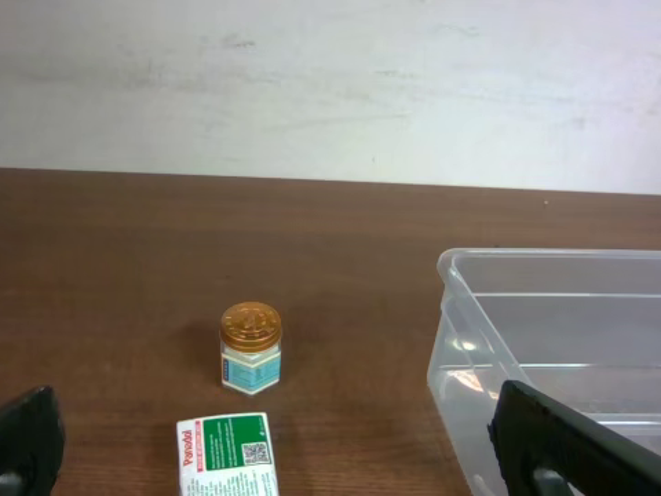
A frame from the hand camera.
Homework: in the wrist camera image, how far above or below the gripper axis is the green-and-white box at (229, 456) (m)?
0.126 m down
How far does the arm still need to advance before the fingertips are even with the green-and-white box (m)?
0.089 m
Along the direction of approach, how far does the small gold-lidded jar lie ahead of the tips (m)?
0.151 m
Is the gripper currently to the right of the green-and-white box, so that it must move left? (Y/N)
Y
